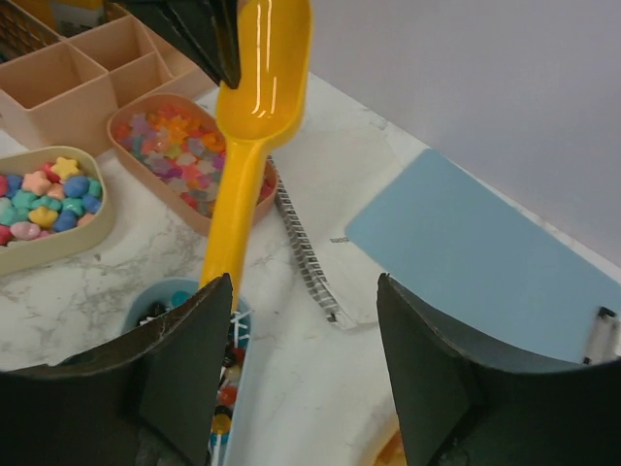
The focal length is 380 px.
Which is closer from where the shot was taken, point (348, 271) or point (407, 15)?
point (348, 271)

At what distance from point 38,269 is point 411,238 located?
378mm

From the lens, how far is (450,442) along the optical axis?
0.075 m

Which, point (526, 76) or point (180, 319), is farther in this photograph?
point (526, 76)

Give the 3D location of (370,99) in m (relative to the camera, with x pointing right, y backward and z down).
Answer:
(0.088, -0.544, -0.193)

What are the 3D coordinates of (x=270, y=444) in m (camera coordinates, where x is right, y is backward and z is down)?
(-0.031, -0.307, 0.171)

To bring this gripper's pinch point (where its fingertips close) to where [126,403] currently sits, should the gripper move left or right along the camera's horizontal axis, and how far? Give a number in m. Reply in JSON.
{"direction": "left", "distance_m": 0.030}

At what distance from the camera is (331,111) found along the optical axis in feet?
1.755

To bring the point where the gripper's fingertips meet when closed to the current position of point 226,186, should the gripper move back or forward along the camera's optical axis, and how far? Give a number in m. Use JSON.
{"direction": "forward", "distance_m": 0.091}

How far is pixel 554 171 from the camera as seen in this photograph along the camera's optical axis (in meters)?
0.459

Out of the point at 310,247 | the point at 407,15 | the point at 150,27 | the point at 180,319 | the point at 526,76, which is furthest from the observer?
the point at 407,15

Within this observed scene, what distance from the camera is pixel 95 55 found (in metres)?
0.407

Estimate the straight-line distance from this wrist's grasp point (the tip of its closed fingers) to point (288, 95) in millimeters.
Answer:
169

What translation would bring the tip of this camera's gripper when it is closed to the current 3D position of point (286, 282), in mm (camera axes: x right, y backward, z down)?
(-20, -236, 28)

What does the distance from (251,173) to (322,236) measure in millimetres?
177

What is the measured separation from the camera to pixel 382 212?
0.448 m

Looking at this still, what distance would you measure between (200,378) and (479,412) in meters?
0.076

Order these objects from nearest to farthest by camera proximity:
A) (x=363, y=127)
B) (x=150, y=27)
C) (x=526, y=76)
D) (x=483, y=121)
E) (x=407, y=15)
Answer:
(x=150, y=27) → (x=526, y=76) → (x=407, y=15) → (x=483, y=121) → (x=363, y=127)

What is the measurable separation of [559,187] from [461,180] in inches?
4.55

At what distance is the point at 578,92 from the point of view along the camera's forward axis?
1.288 ft

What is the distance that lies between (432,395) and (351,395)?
27.7cm

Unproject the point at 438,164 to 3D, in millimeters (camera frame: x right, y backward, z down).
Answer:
(176, -517, -95)

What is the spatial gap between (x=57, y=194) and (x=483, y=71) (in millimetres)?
473

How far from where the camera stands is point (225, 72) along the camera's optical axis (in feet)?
0.810

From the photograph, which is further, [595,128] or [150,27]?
[595,128]

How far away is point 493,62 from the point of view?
1.379ft

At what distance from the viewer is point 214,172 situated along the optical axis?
0.414 meters
